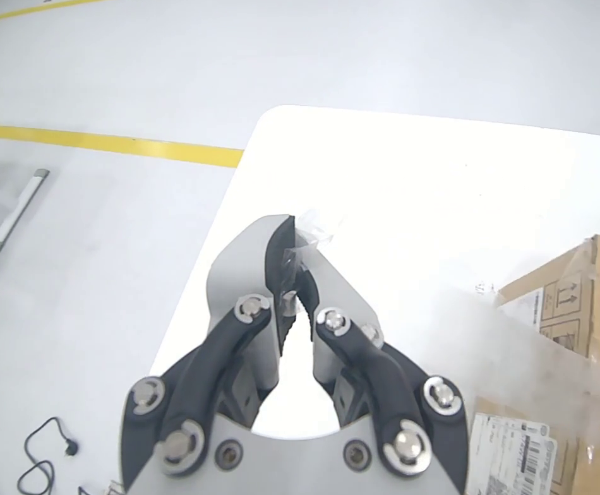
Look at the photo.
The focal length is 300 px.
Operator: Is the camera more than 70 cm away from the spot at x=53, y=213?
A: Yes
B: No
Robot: A
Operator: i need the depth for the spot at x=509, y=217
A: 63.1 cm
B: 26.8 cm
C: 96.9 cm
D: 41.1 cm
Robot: D
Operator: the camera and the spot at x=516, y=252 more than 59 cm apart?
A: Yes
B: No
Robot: B
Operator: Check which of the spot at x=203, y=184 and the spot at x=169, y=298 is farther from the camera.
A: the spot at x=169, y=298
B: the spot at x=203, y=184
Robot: B
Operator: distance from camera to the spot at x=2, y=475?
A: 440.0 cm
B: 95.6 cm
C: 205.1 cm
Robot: B
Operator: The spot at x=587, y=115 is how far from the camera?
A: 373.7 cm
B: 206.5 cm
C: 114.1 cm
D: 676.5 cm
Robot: C
